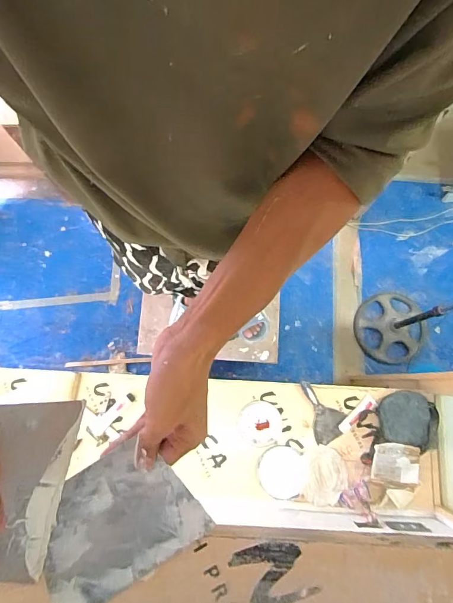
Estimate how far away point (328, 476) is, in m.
1.328
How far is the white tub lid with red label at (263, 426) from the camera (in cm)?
138.1
